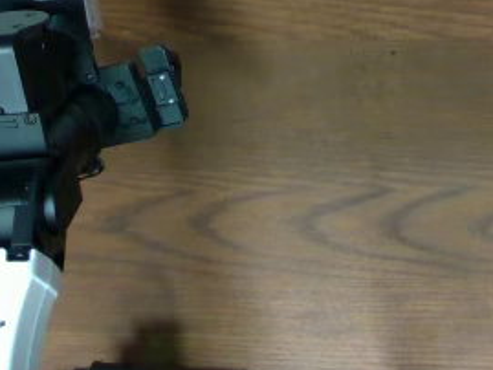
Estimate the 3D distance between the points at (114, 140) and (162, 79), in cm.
6.2
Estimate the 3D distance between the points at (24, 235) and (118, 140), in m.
0.19
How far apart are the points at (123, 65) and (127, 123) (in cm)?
4.9
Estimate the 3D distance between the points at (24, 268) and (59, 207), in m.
0.05
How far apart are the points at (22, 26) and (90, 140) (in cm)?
10.7
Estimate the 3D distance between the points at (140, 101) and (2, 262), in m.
0.20
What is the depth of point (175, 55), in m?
0.72
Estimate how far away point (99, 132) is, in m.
0.62
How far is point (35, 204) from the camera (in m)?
0.49
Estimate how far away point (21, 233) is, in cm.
47.9
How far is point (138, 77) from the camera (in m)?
0.65
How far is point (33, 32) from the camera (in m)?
0.54
